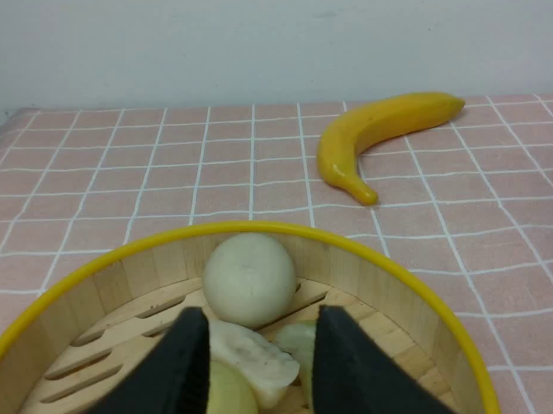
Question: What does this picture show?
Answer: It shows a round, slatted wooden basket with a yellow rim holding several pale objects, with a yellow banana lying behind it on a checked surface.

Question: Depth of the spot at (x=135, y=64) from the viewer?
Answer: 53.6 centimetres

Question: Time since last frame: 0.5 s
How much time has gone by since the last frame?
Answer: 0.5 seconds

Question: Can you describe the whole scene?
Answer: A round wooden container with a slatted base sits in the foreground with a few pale, rounded items in it, and dark gripper fingers reach in from the bottom edge. Behind it, a yellow banana shape rests on a surface with a grid pattern. A plain, light-coloured wall fills the background.

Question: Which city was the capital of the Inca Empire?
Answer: Cusco was the capital of the Inca Empire.

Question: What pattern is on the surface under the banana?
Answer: It has a grid of white lines on a pinkish-brown background.

Question: distance camera the spot at (x=34, y=215)
Answer: 41.5 centimetres

